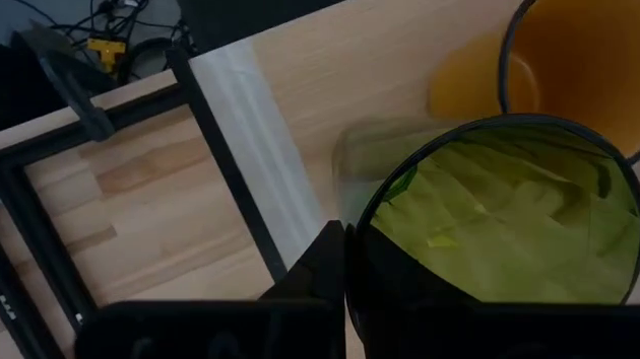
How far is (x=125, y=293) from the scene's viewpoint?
37.1 cm

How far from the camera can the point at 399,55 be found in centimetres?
25.0

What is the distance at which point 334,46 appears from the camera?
0.242 m

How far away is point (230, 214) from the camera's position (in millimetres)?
383

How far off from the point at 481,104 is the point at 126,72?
112.8 centimetres

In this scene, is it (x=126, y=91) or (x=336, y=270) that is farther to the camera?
(x=126, y=91)

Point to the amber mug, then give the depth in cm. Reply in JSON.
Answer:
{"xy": [584, 59], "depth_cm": 21.4}

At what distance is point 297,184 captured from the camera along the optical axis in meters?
0.244

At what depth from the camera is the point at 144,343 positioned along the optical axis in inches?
1.38

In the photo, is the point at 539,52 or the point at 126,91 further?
the point at 126,91

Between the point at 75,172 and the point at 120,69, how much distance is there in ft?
2.838

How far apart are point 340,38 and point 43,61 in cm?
28.0

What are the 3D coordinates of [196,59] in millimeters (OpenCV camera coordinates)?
(-84, -82, 226)

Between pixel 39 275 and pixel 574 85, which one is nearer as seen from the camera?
pixel 574 85

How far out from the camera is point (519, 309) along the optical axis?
3.5 cm

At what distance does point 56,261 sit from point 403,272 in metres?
0.412

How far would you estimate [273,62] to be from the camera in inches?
9.25

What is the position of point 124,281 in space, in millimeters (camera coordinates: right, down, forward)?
(-222, 116, 370)
